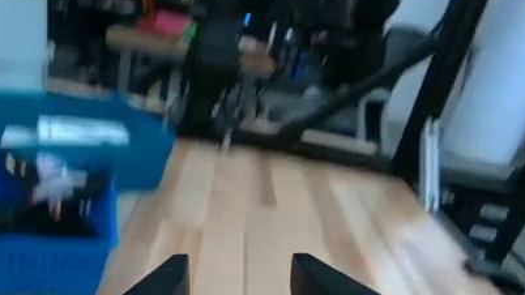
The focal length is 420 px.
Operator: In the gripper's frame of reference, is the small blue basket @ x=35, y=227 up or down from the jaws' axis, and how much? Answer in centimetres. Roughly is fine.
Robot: 7 cm down
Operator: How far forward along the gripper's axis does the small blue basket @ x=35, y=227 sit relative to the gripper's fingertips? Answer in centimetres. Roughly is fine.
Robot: 19 cm
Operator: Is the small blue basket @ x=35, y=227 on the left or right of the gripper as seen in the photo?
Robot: left
